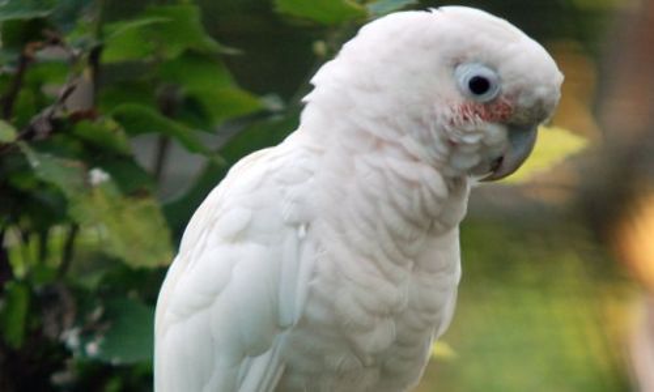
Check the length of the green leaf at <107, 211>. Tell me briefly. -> Estimated 0.060 meters.
